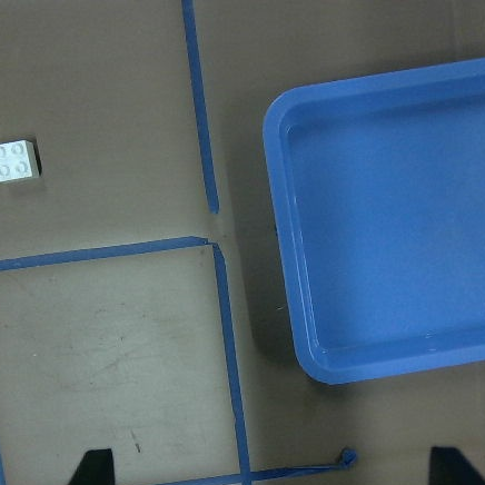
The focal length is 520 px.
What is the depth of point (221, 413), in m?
0.506
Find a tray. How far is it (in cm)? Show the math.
Position in the image: (427, 186)
Edges: (421, 68), (465, 361)
Size in pixels = sqrt((465 - 421)**2 + (361 - 68)**2) = 296 px
True size ~ 26.2 cm
Distance from the camera = focal length * true size / size in pixels = 520 * 26.2 / 296 = 46.0 cm
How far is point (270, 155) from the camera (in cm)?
44.7
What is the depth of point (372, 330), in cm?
49.8
